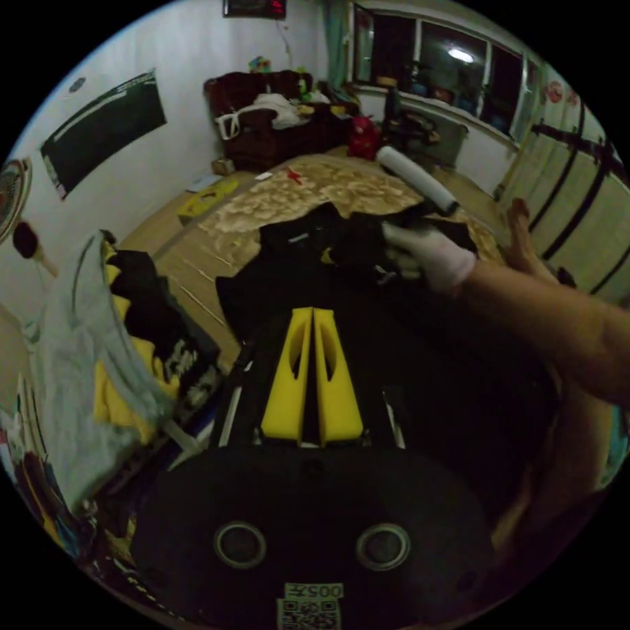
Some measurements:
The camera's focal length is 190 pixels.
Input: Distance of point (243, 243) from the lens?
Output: 52.7 centimeters
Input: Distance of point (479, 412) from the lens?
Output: 28.7 centimeters
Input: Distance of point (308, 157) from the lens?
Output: 83.6 centimeters
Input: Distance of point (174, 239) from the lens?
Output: 55.4 centimeters
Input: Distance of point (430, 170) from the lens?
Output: 213.3 centimeters
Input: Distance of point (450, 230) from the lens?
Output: 54.9 centimeters
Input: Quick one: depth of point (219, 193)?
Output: 104.0 centimeters
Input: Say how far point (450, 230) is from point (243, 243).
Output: 68.8 centimeters
